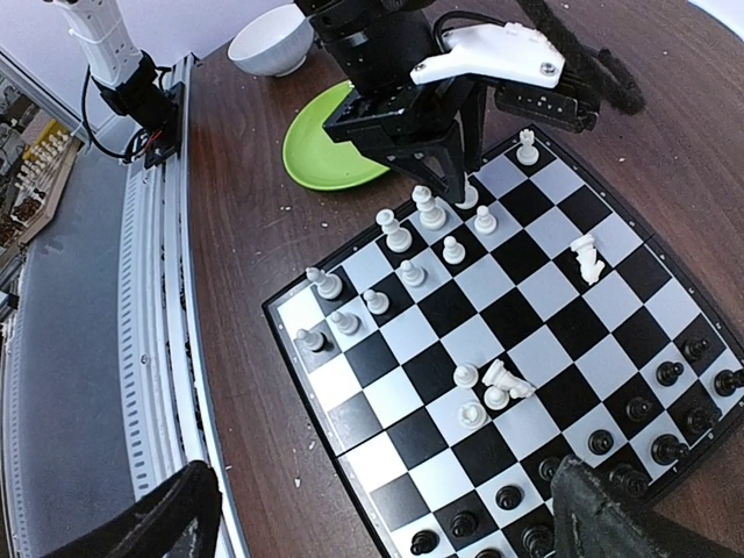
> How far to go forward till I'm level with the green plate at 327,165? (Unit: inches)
About 13in.
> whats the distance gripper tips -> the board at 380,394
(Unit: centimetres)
About 17cm.
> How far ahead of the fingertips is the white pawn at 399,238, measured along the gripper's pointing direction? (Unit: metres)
About 0.21m.
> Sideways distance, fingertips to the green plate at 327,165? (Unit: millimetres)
Left: 52mm.
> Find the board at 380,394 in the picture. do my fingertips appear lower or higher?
Lower.
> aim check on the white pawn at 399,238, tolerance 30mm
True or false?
True.
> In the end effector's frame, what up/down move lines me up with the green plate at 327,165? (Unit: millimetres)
Up: 36mm.
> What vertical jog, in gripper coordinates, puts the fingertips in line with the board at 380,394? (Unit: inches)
Down: 4in.
